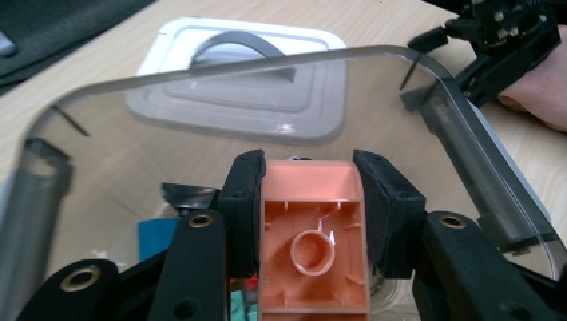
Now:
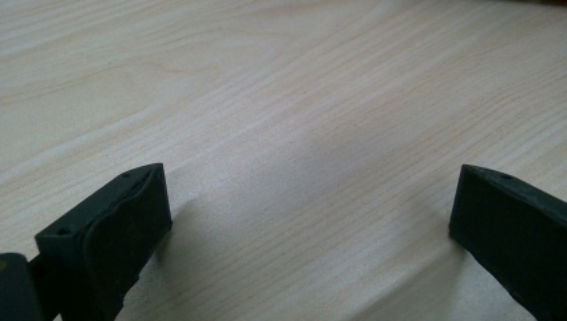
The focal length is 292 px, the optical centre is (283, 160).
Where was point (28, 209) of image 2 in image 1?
out of view
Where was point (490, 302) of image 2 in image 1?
out of view
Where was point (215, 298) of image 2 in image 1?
out of view
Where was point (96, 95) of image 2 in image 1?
out of view
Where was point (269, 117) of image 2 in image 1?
out of view
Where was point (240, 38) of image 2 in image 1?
out of view
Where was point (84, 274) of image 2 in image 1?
on the gripper
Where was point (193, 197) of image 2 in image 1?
out of view
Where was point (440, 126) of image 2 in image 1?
out of view
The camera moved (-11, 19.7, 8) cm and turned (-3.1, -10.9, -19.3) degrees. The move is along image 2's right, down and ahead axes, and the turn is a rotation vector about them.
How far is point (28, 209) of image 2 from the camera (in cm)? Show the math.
In image 1: out of view, so can't triangulate
Estimated depth ≈ 10.1 cm
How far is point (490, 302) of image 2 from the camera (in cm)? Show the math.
In image 1: out of view, so can't triangulate
Estimated depth ≈ 8.6 cm
